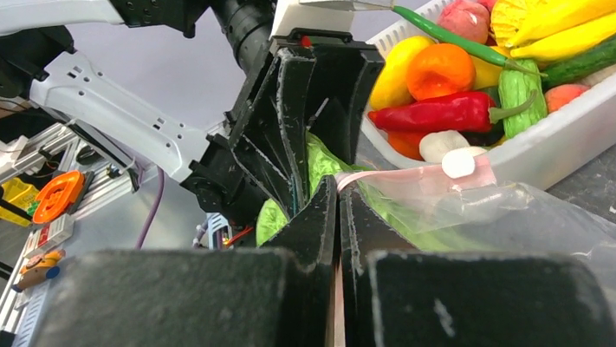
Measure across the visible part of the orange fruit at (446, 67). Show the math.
True size ≈ 7.8 cm
Endpoints: (406, 76), (472, 63)
Size in pixels = √((472 − 406)² + (76 − 63)²) = 67 px
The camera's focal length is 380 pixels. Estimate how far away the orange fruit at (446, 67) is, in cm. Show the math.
Depth = focal length × true size ÷ size in pixels = 380 × 7.8 ÷ 67 = 44.2 cm
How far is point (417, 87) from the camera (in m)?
0.457
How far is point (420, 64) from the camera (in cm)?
44.4
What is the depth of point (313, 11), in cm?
22.1
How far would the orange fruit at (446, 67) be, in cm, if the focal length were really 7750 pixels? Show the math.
Depth = focal length × true size ÷ size in pixels = 7750 × 7.8 ÷ 67 = 902.2 cm
